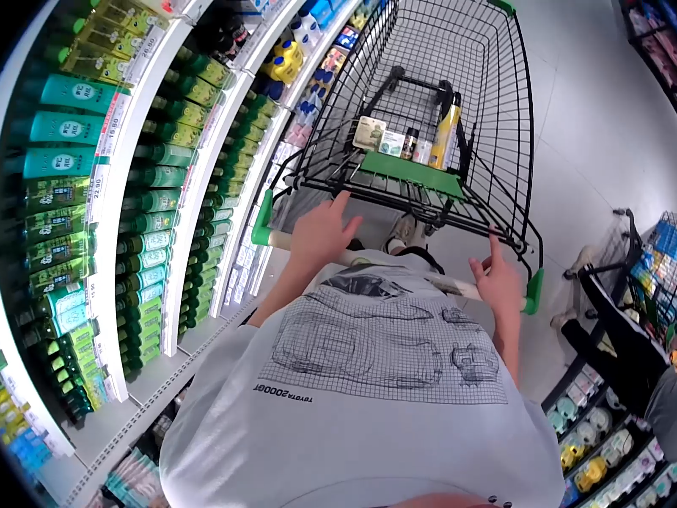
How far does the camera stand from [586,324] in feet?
4.16

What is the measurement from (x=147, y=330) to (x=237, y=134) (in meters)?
0.63

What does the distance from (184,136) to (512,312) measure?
28.15 inches

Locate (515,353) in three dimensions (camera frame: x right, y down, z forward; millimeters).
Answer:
(283, 163, 326)

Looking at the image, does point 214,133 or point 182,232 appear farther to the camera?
point 182,232

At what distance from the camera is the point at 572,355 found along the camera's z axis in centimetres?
127.5

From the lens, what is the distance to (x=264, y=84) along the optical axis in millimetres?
723

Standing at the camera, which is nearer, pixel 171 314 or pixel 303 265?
pixel 303 265

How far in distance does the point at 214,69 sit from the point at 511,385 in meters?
0.72

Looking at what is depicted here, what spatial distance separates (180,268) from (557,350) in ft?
7.55

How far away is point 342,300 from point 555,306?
5.957 feet

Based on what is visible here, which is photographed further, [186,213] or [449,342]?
[186,213]

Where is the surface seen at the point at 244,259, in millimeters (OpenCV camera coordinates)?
(-444, 23, 1177)

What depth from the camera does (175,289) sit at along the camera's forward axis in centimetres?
64.6

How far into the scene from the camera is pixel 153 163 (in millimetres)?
425

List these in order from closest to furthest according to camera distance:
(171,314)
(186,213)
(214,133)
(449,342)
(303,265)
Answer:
(449,342) < (303,265) < (214,133) < (186,213) < (171,314)

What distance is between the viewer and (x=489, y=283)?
0.36 m

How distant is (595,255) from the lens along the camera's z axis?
1.14 m

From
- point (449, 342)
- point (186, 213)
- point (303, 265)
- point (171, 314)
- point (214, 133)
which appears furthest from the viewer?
point (171, 314)

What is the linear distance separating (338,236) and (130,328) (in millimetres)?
637

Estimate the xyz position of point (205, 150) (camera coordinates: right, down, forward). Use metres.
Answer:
(-0.325, -0.247, 0.534)

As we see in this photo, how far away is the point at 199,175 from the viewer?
0.56 metres

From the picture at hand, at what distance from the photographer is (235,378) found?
19.3cm
